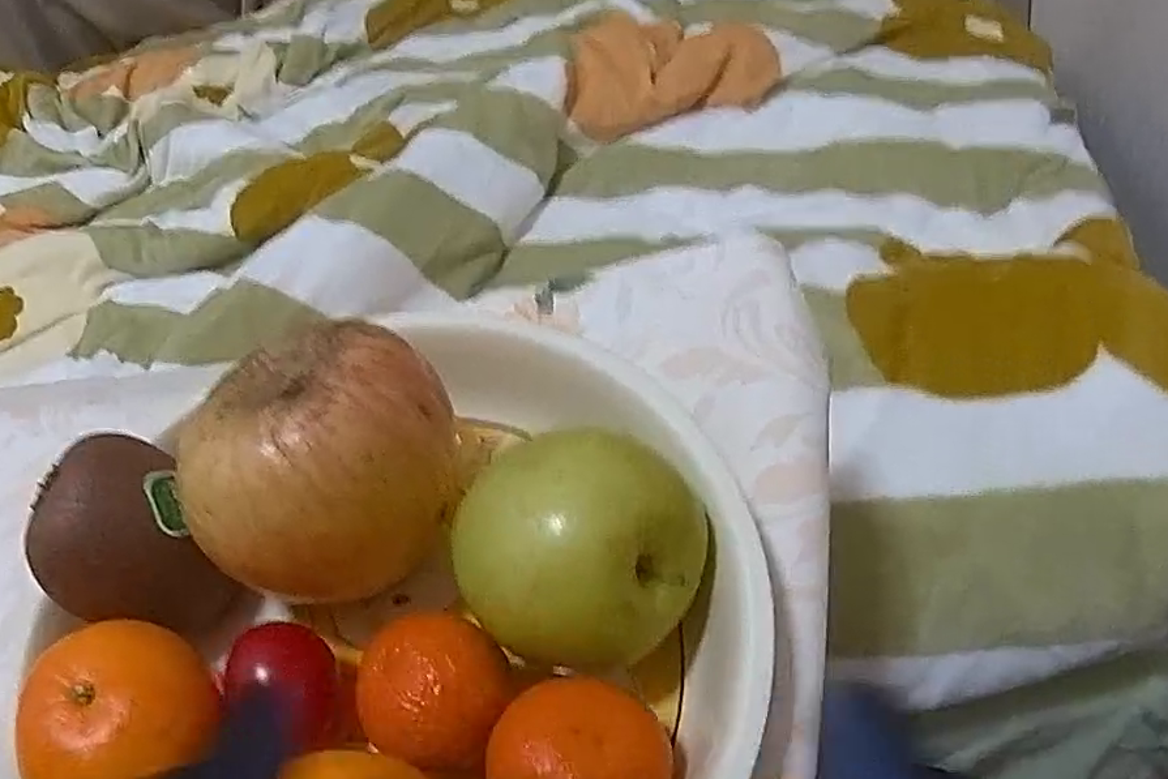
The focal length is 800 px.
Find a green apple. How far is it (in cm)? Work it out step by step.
Pixel: (581, 547)
Edge pixels: (491, 459), (668, 636)
Span in the image = √((668 − 491)² + (636 − 459)²) = 250 px
Actual span ≈ 5.3 cm
Depth = focal length × actual span / span in the image = 800 × 5.3 / 250 = 17.0 cm
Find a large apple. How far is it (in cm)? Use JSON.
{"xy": [319, 463], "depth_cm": 16.6}
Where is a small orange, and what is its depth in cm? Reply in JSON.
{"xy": [581, 761], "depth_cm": 14.6}
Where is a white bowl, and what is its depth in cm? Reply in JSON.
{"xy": [735, 534], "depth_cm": 17.0}
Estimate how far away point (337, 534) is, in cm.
17.2
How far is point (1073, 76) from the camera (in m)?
0.786
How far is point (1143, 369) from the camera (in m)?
0.303
